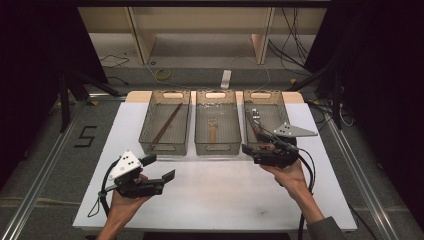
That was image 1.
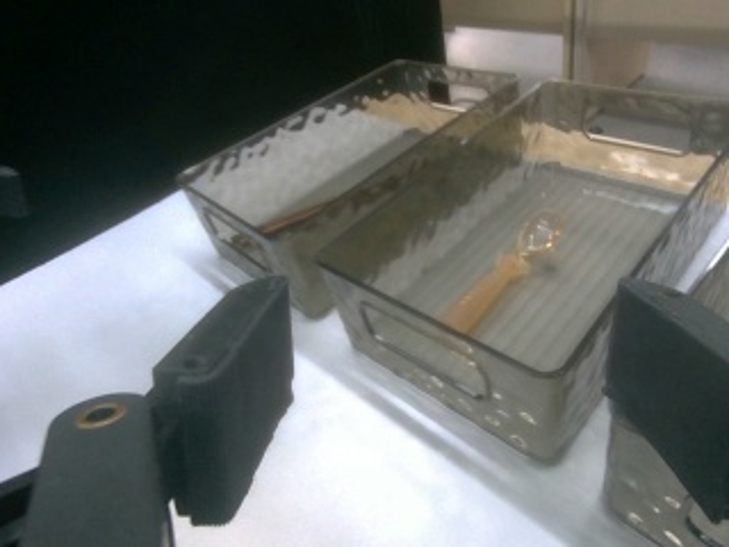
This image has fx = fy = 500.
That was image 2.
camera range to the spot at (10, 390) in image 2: 14.9 inches.
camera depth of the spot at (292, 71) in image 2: 40.7 inches.
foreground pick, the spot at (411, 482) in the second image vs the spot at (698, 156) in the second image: The spot at (411, 482) in the second image.
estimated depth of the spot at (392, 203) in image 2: 12.3 inches.
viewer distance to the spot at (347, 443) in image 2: 10.9 inches.
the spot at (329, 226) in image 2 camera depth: 12.7 inches.
